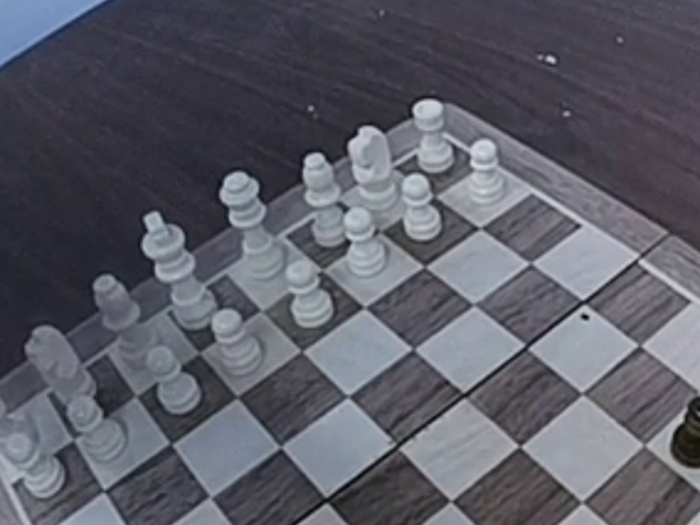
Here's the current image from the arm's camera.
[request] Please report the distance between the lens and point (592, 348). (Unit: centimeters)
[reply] 29.5 cm
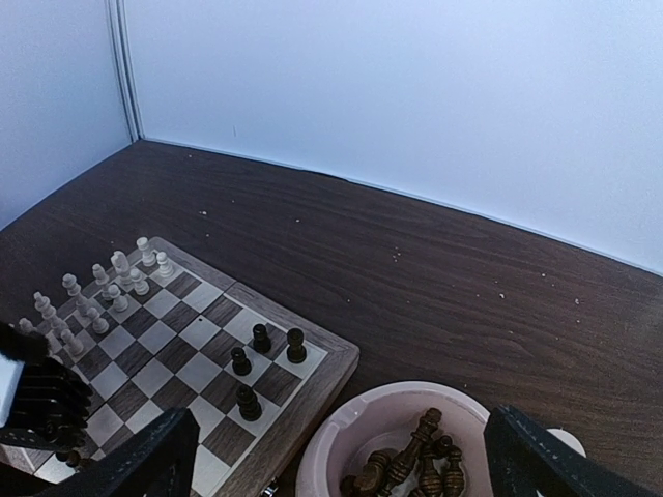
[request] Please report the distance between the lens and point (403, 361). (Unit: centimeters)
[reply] 31.2 cm
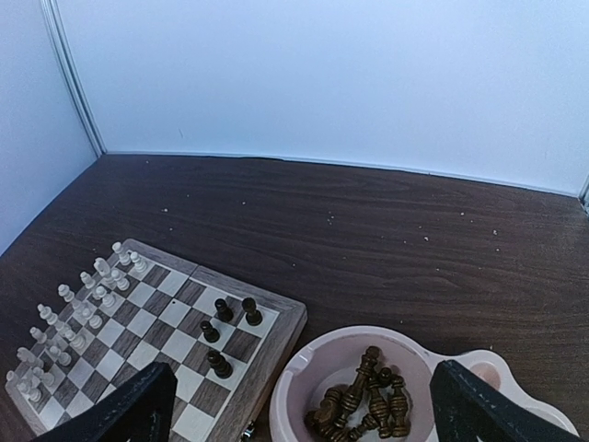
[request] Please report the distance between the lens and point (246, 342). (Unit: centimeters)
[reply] 28.7 cm
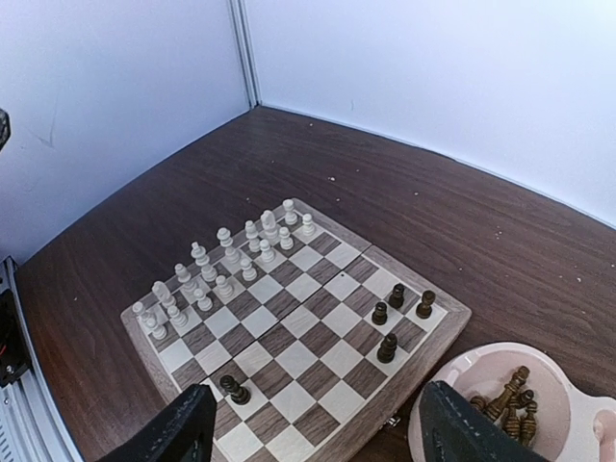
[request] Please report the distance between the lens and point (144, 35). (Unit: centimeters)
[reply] 53.9 cm
